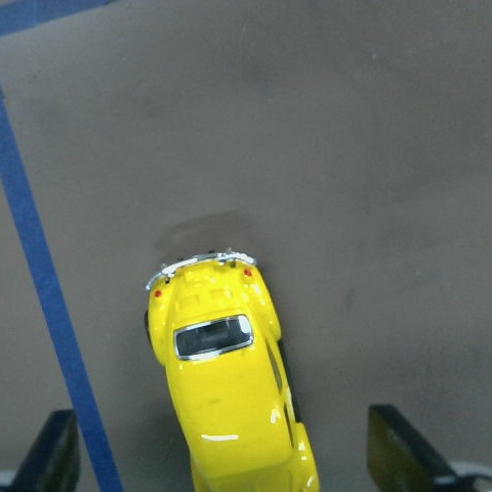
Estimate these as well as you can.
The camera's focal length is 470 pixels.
I need the distance between the fingertips and the car located at <213, 327>.

1.3 inches

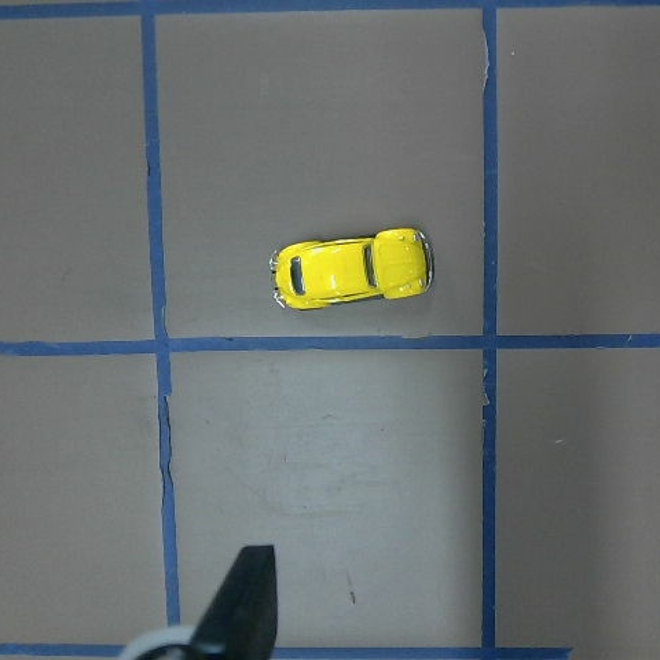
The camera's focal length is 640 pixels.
I need the distance between the fingertips and the car located at <389, 264>.

11.5 inches

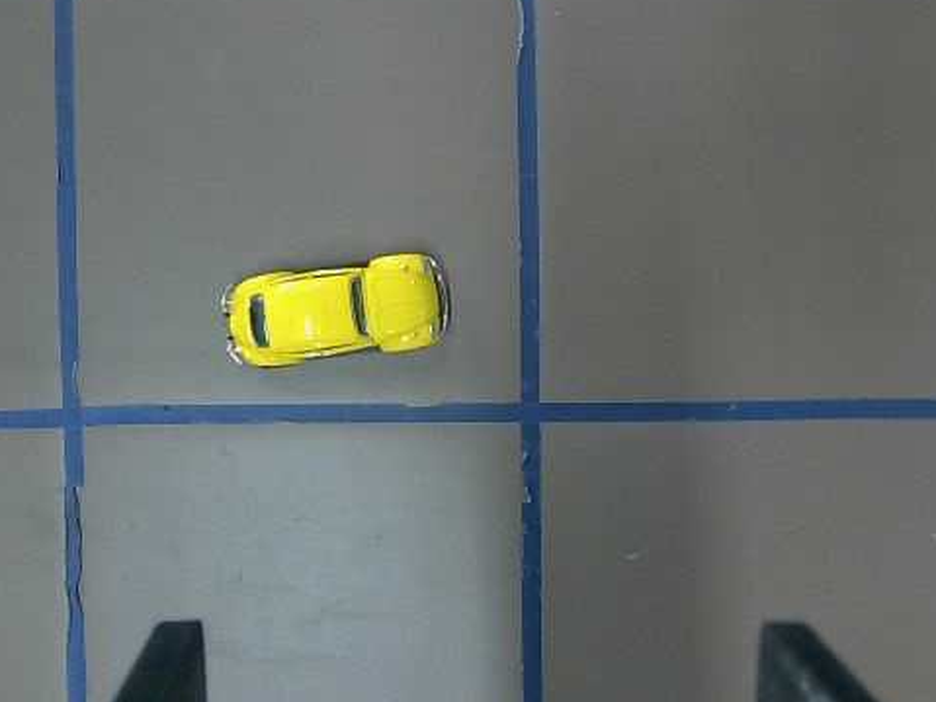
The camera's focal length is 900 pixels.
I need the distance between the fingertips and the car located at <387, 304>.

11.2 inches

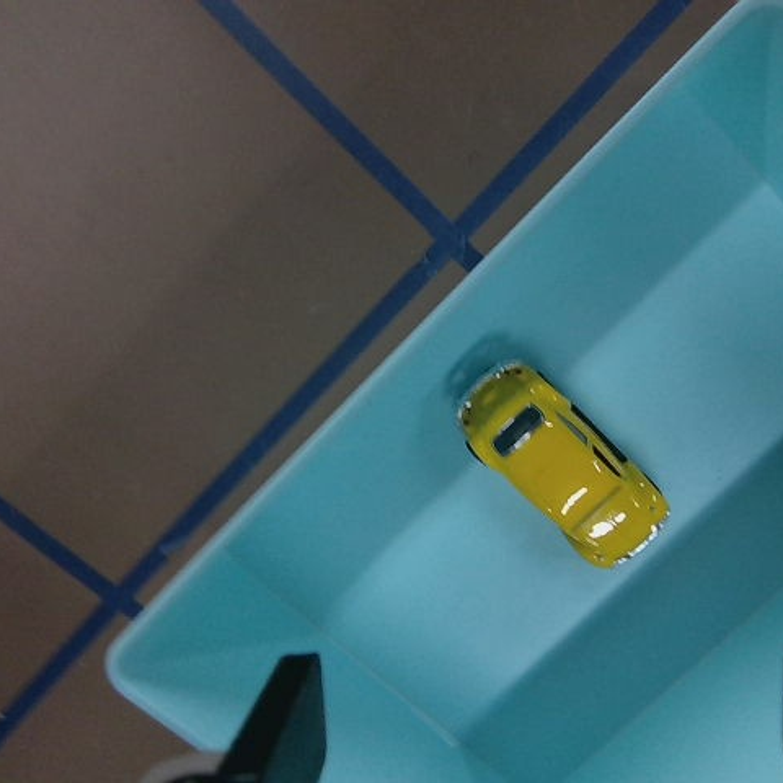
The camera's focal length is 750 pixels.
I need the distance between the fingertips and the car located at <524, 428>.

6.5 inches

